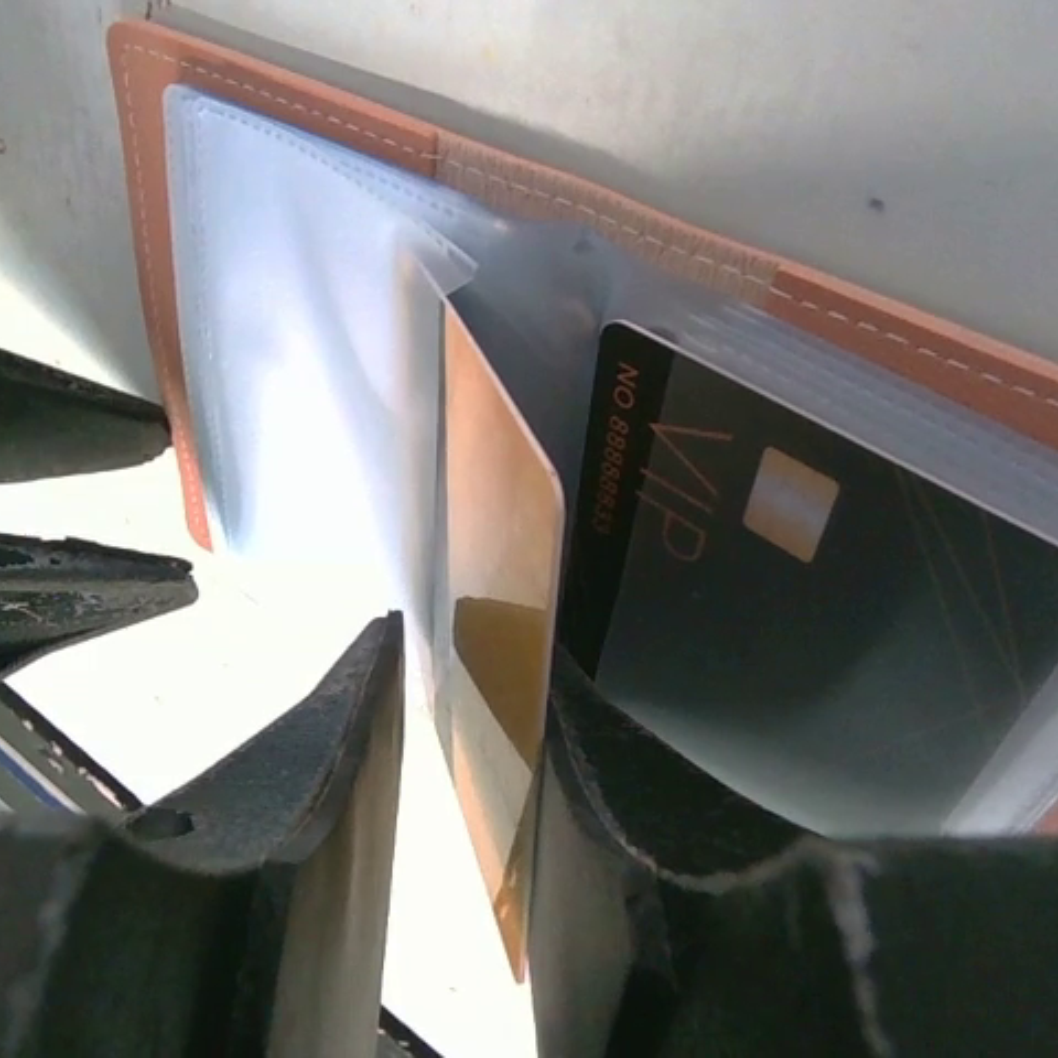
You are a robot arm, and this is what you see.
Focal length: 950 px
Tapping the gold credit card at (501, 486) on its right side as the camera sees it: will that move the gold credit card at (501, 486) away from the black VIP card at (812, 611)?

yes

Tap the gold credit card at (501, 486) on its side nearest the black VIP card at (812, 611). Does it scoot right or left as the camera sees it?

left

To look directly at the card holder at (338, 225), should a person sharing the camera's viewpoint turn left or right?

left

